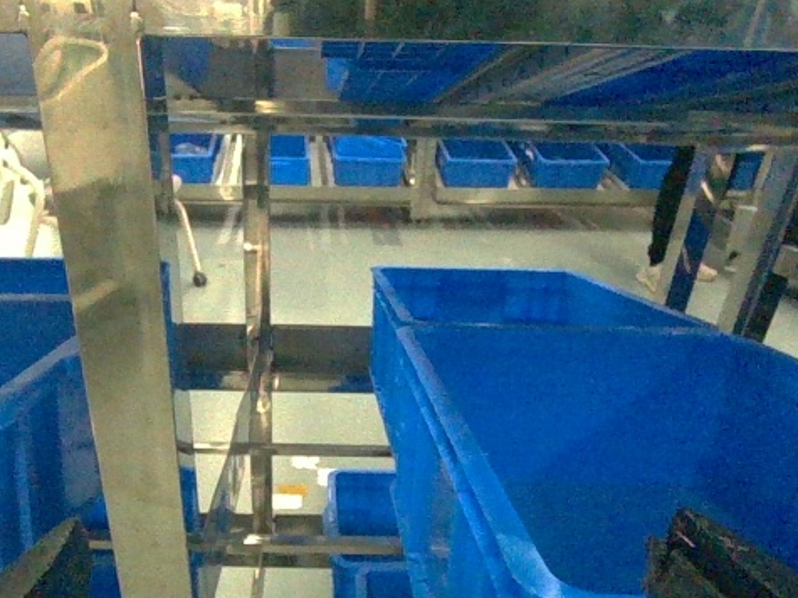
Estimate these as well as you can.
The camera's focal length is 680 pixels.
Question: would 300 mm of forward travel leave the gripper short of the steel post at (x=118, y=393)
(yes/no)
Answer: no

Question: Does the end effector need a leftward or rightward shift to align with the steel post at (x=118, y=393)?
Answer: From what I can see, left.

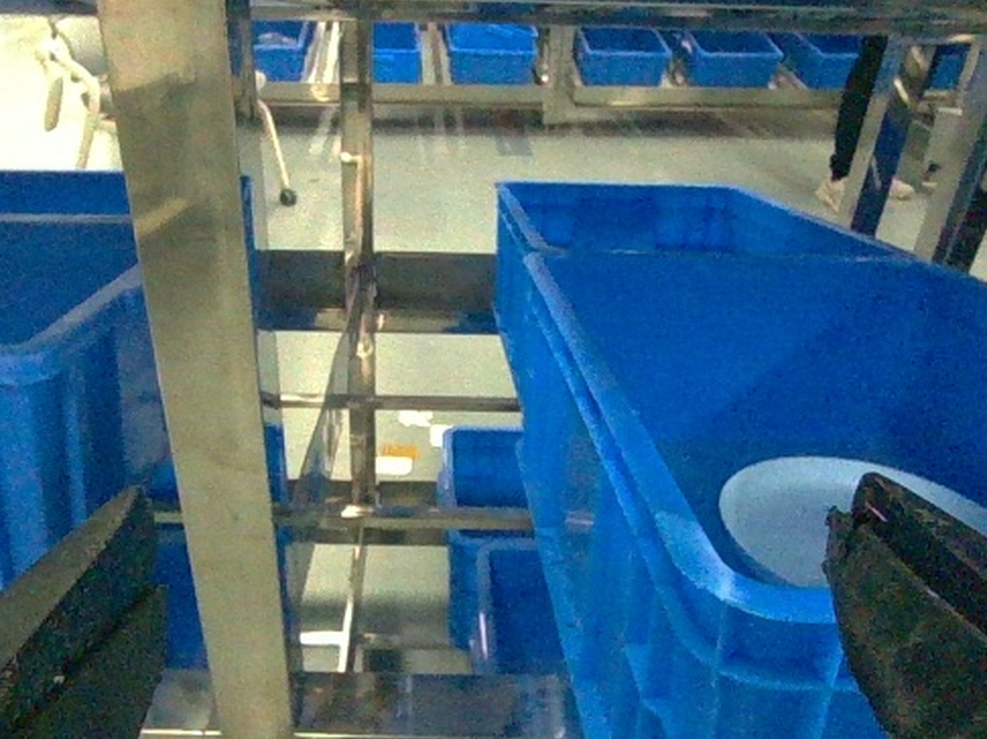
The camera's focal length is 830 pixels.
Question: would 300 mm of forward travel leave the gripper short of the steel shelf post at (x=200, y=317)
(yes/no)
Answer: no

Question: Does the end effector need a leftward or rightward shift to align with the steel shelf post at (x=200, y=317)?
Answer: From what I can see, left.

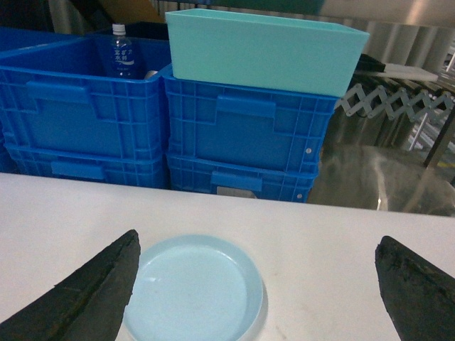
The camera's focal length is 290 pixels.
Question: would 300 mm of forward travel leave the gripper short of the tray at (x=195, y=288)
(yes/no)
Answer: no

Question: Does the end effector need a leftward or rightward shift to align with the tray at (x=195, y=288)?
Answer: From what I can see, left.

